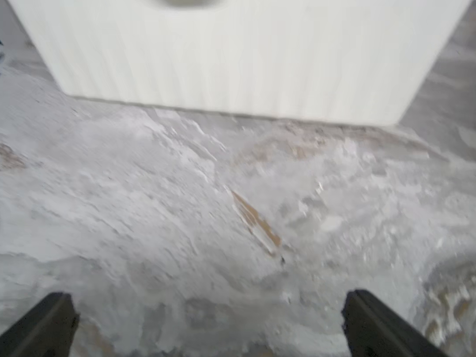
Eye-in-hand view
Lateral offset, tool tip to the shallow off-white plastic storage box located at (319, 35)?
right 2.7 in
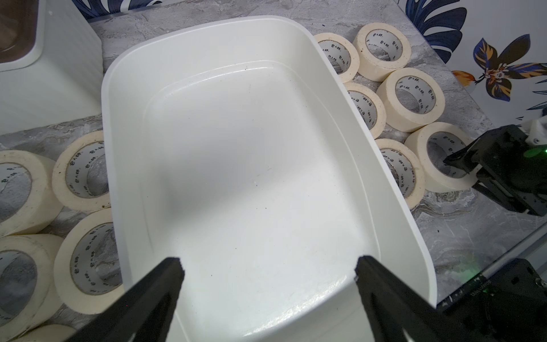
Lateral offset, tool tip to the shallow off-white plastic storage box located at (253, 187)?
left 1.0 in
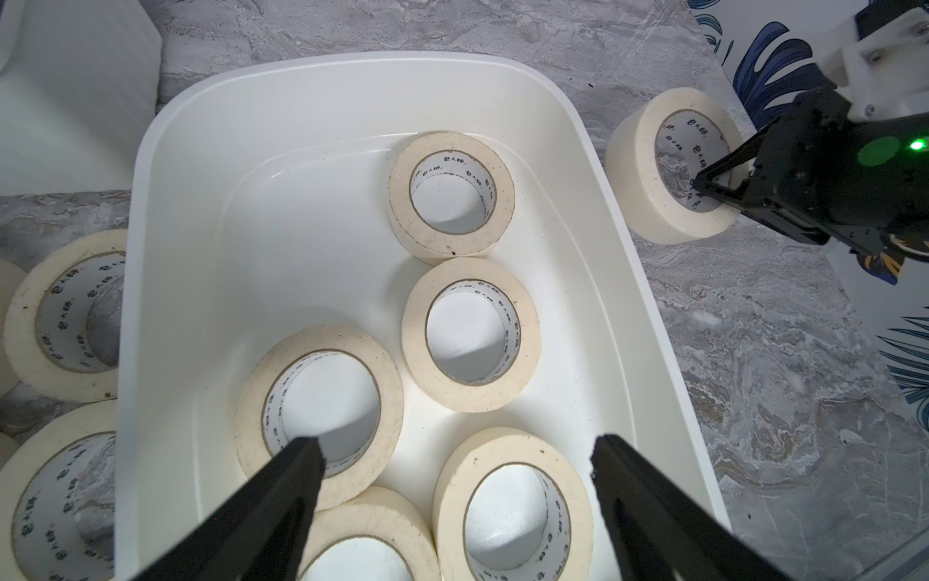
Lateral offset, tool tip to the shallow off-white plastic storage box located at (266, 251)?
left 6.6 in
